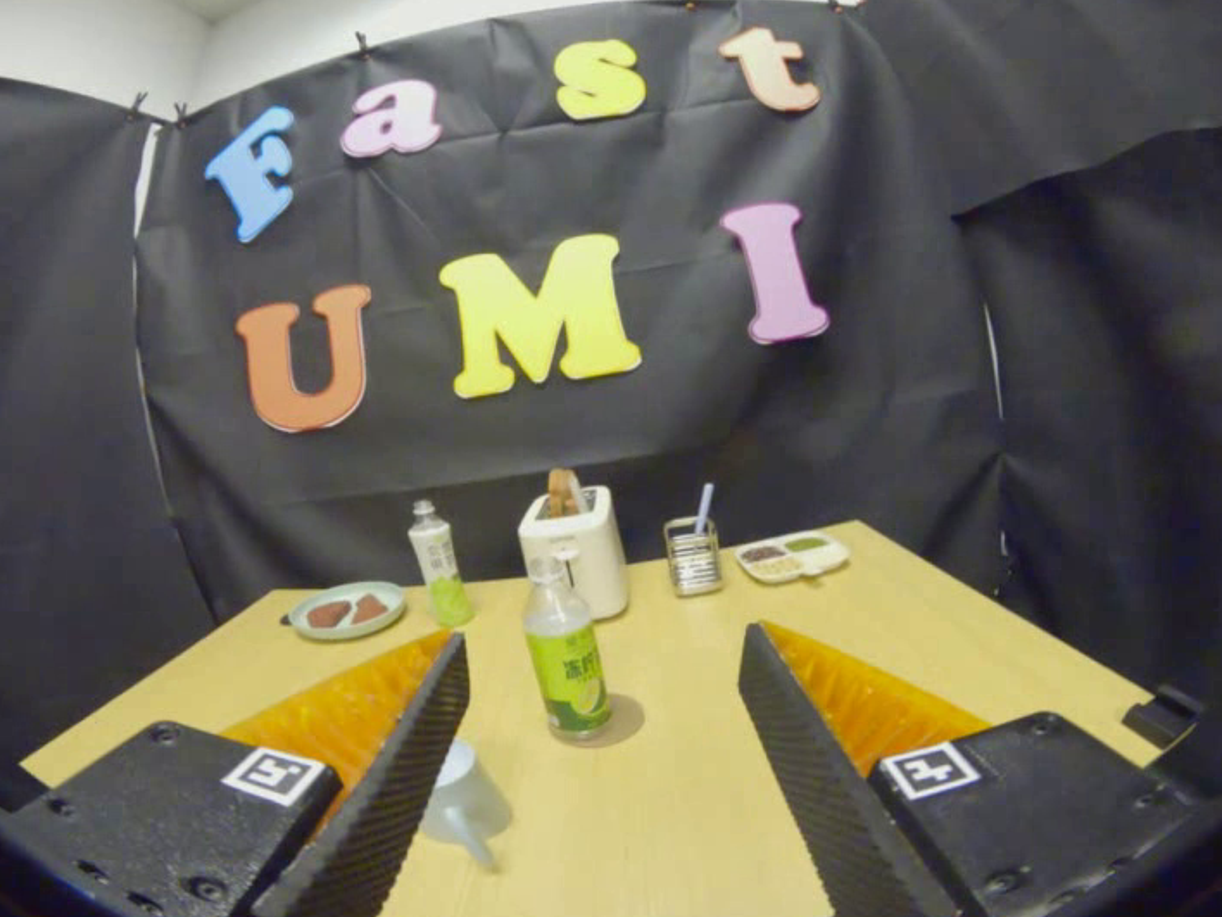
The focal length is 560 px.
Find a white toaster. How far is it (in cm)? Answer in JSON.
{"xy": [579, 550], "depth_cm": 68.4}
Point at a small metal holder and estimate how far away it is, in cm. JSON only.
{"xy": [691, 555], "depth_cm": 75.3}
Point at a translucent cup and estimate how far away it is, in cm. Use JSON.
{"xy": [463, 803], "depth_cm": 28.1}
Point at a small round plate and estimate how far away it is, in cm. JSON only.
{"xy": [346, 613], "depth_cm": 74.7}
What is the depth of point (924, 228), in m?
0.929
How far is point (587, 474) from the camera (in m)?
0.980
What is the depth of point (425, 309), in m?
0.982
